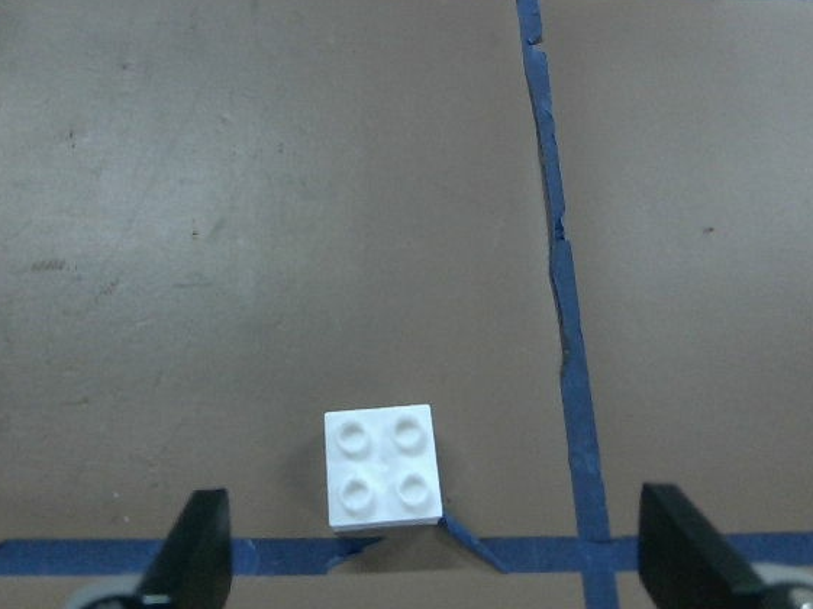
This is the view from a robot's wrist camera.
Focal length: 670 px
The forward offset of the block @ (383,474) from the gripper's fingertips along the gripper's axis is 2.9 cm.
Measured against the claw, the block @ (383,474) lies left.
